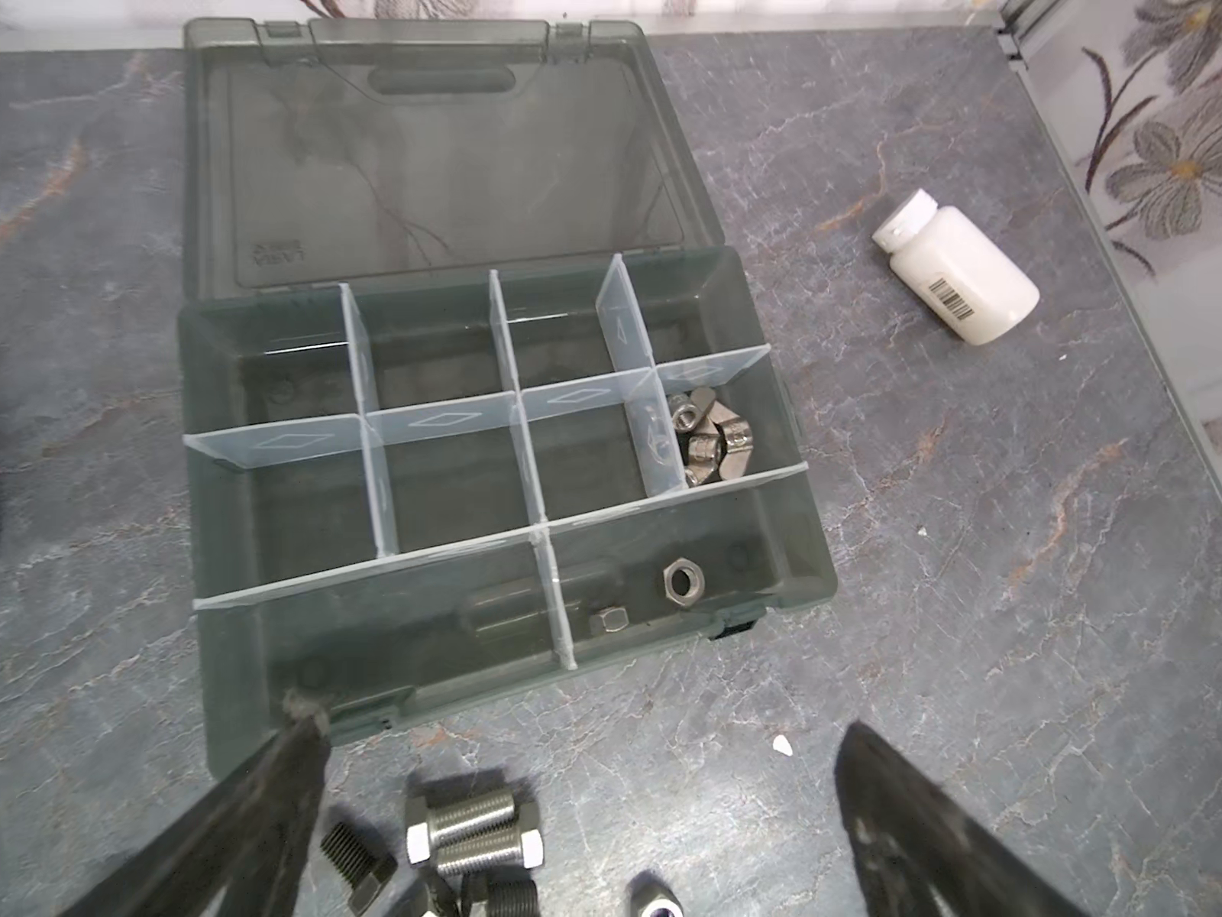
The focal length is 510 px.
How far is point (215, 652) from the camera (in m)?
0.211
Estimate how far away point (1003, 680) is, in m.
0.327
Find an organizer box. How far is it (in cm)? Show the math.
Pixel: (811, 531)
Edges: (182, 407), (741, 264)
Apparent span = sqrt((741 - 182)^2 + (407 - 264)^2) = 577 px
True span: about 29.6 cm
Distance from the camera = focal length * true span / apparent span = 510 * 29.6 / 577 = 26.2 cm
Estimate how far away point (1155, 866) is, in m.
0.318
